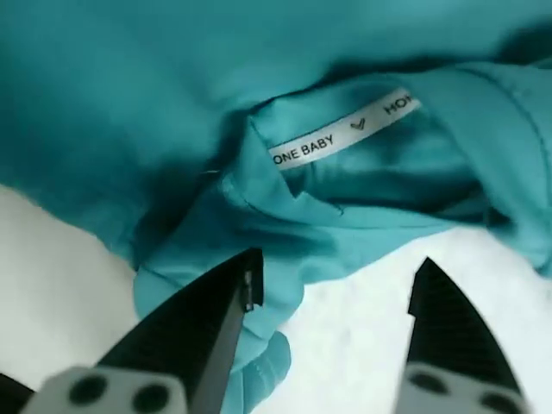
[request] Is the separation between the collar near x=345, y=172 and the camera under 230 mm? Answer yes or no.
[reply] Yes.
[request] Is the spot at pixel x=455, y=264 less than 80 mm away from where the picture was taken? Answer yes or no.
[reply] No.
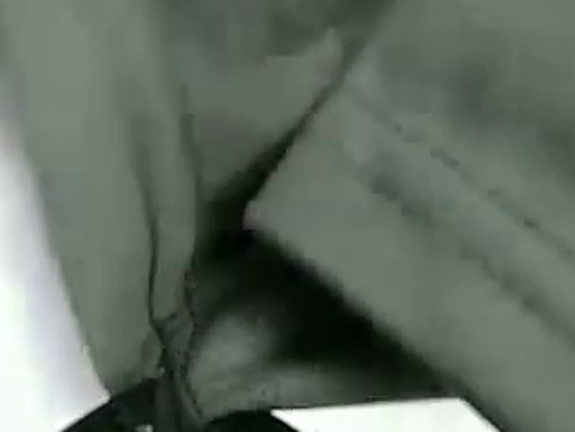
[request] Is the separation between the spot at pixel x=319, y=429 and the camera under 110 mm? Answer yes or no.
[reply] No.
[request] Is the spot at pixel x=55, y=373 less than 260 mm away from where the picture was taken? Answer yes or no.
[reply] Yes.
